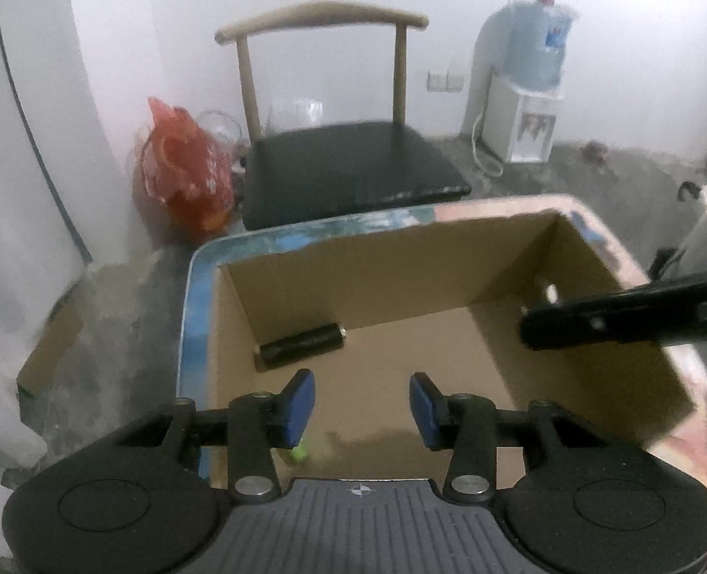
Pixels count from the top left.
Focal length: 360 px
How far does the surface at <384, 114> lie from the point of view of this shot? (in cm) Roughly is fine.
149 centimetres.
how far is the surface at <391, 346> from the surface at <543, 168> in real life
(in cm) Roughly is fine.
151 centimetres.
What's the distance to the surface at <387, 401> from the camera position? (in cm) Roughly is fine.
30 centimetres.
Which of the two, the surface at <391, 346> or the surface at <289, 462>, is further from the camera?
The surface at <391, 346>.
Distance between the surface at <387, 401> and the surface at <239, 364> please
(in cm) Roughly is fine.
13 centimetres.
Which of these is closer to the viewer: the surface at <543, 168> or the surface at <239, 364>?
The surface at <239, 364>.
